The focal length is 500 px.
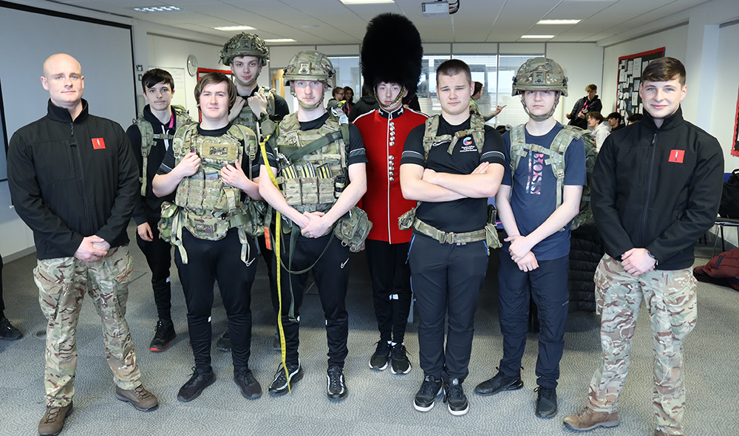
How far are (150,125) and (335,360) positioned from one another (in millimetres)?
1863

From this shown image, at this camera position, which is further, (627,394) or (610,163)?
(627,394)

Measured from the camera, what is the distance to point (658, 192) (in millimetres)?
2242

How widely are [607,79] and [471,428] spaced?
40.5 ft

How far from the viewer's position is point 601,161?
2.41 m

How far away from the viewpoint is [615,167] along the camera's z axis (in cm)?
239

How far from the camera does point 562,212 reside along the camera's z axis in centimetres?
242

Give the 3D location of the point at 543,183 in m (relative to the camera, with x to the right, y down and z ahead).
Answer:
(0.86, -0.17, 2.47)

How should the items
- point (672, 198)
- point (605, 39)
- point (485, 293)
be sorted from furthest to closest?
point (605, 39), point (485, 293), point (672, 198)

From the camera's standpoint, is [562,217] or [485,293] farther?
[485,293]

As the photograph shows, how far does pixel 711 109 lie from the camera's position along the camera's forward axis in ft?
23.7

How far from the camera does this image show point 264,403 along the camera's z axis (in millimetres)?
2779

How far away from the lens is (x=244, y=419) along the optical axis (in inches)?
104

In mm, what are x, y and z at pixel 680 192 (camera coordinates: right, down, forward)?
(1367, -112, 2205)

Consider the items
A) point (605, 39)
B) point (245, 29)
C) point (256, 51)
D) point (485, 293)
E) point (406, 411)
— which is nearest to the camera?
point (406, 411)

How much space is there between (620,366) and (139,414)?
2.49 m

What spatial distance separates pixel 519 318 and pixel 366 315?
1.56 meters

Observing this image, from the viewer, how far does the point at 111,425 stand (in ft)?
8.47

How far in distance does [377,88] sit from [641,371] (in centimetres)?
236

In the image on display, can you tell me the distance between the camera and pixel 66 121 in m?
2.42

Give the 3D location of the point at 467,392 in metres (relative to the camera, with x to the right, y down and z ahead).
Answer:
(0.56, 1.00, 2.89)

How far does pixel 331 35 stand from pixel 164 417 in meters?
10.3
